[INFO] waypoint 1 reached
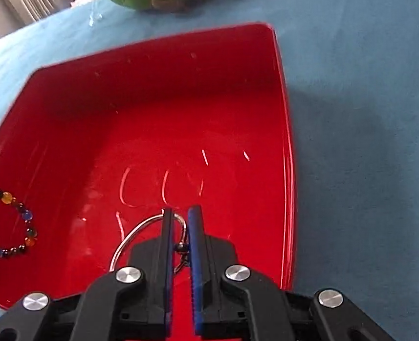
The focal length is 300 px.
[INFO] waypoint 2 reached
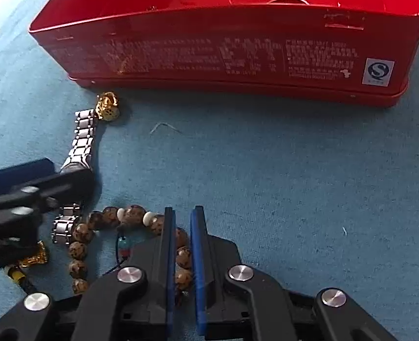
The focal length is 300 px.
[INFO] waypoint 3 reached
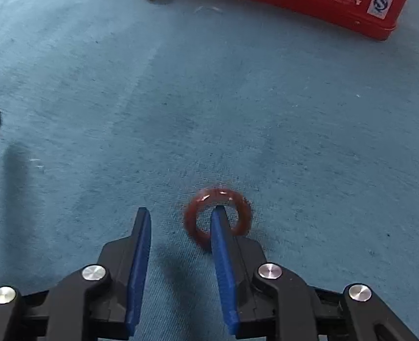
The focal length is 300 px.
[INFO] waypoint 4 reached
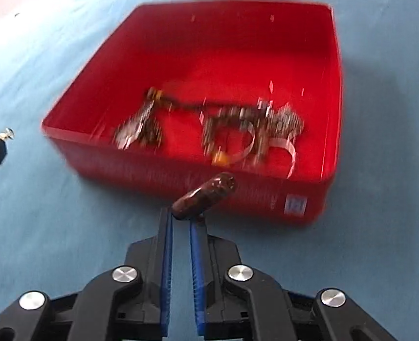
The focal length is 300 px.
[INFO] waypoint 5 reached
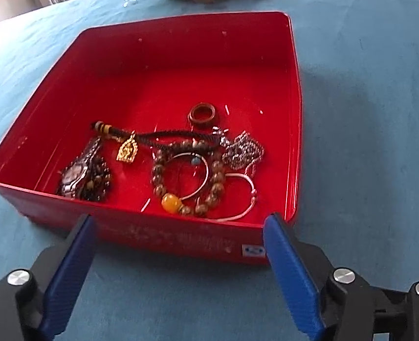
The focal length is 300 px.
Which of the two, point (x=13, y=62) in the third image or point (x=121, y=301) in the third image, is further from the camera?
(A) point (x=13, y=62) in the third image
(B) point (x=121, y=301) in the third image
(A)
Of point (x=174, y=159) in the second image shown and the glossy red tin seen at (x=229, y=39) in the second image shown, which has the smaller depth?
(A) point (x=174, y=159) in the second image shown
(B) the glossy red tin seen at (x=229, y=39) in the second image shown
(B)
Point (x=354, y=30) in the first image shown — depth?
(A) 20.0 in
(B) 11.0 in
(B)
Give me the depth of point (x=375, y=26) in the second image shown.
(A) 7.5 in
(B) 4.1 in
(B)
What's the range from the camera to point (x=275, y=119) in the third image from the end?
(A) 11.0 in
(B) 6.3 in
(B)
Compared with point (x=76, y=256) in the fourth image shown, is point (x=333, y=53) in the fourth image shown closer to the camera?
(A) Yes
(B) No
(B)
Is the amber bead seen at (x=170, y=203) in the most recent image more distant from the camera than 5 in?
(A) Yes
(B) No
(A)
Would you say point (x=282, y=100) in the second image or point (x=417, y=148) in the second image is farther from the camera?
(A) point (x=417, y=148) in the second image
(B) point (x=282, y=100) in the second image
(B)
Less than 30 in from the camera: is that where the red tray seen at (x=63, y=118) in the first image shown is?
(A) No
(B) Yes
(B)
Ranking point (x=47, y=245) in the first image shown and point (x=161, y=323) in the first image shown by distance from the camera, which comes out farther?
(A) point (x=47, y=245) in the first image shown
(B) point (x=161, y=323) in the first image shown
(A)
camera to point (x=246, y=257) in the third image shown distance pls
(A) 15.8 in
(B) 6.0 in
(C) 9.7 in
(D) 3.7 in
(D)
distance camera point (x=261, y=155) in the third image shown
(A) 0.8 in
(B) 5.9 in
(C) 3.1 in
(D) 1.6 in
(B)
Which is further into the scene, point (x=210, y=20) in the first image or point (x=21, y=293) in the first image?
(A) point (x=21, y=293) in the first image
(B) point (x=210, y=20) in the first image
(B)
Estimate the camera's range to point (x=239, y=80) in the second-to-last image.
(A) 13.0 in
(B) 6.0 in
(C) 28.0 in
(A)
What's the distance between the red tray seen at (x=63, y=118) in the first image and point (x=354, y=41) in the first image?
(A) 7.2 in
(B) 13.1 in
(B)
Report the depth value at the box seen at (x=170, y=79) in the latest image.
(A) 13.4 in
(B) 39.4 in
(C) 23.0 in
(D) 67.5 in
(A)
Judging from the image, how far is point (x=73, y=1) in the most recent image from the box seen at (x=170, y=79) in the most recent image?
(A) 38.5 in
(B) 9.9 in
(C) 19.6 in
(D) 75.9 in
(C)
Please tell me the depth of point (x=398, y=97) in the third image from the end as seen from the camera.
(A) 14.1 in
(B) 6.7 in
(B)
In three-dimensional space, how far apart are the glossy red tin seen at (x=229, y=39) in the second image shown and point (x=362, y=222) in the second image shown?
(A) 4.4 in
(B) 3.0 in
(A)
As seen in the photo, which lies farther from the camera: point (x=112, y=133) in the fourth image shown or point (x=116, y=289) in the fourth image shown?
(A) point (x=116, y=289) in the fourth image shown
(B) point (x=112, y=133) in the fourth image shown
(B)
